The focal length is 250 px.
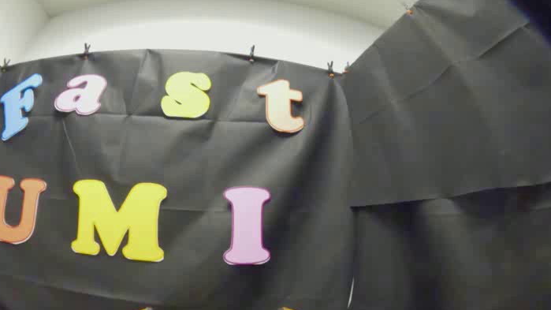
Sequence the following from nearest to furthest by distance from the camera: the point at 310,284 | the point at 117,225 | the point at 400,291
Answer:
the point at 400,291 < the point at 117,225 < the point at 310,284

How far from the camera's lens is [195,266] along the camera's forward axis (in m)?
0.744

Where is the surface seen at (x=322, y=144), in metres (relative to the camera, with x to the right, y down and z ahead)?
(0.193, -0.052, 1.025)

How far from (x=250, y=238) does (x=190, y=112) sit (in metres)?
0.591

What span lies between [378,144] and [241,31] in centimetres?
91.1

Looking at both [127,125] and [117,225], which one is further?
[127,125]

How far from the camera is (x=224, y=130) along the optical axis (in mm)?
963

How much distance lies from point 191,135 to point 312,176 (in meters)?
0.492

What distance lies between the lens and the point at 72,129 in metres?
0.773

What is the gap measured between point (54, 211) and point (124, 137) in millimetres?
433

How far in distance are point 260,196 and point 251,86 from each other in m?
0.541

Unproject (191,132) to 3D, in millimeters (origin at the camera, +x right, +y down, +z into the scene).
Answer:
(-309, -106, 923)

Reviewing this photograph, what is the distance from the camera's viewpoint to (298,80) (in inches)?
44.73

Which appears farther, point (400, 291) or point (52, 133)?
point (52, 133)

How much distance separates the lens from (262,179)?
91.6cm

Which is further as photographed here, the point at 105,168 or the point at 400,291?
the point at 105,168

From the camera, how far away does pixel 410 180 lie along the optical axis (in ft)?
2.348

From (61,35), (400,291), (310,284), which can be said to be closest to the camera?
(400,291)

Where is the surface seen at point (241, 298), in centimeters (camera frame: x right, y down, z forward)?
(-9.8, 57.2, 75.2)

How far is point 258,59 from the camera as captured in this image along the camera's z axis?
1.133 metres

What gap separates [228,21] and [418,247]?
141.6 centimetres

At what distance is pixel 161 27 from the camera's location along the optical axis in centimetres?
107.4

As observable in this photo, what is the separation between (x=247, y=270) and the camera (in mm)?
791
